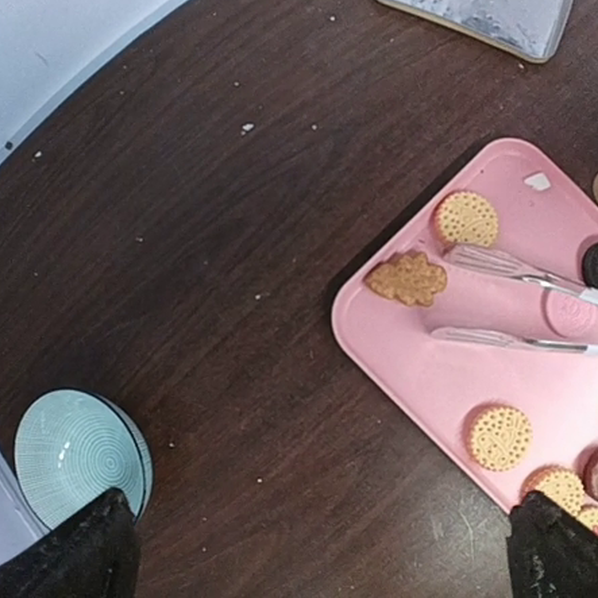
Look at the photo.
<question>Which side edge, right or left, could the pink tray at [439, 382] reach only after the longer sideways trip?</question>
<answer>left</answer>
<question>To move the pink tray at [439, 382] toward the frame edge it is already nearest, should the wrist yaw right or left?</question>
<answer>left</answer>
